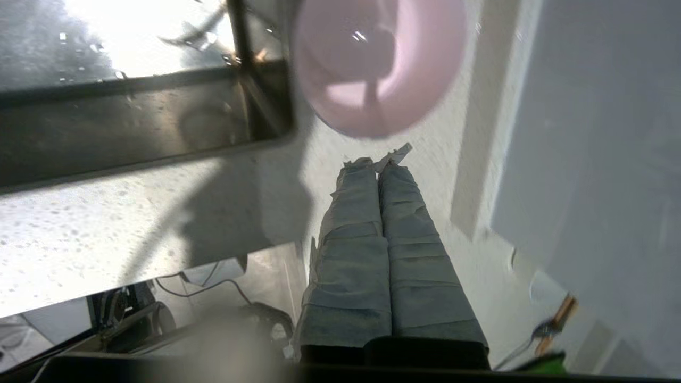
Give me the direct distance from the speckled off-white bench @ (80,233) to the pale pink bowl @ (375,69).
around 25.7 centimeters
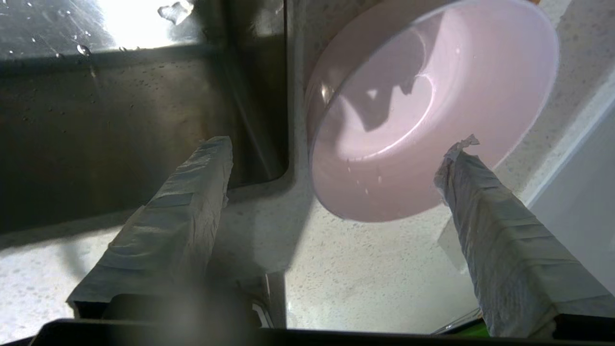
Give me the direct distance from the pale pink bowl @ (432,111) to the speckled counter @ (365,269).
around 19.4 centimeters
